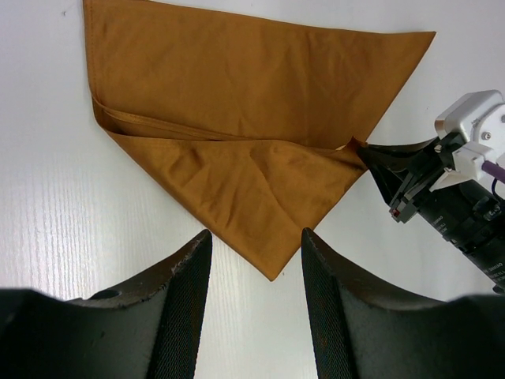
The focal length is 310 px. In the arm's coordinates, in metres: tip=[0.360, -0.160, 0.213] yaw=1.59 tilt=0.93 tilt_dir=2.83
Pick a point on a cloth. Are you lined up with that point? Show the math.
Cloth: at (237, 108)
Where the gripper would land if lowered vertically: (179, 205)
Offset right in the picture ≈ 0.066 m
Offset up in the picture ≈ 0.110 m
Picture right, in the arm's axes = (cos(yaw), sin(yaw)) = (cos(1.59), sin(1.59)) = (-0.019, 1.000)
Picture up, in the arm's axes = (-sin(yaw), cos(yaw)) = (-1.000, -0.019)
Move = offset right × picture right + offset up × picture up = 0.066 × (-0.019, 1.000) + 0.110 × (-1.000, -0.019) = (-0.111, 0.064) m
Target = tip + move = (0.360, -0.160) + (-0.111, 0.064) = (0.249, -0.096) m
Distance to move = √((-0.111)² + 0.064²) = 0.128 m
Lined up (within 0.02 m)? 0.128 ≥ 0.02, so no
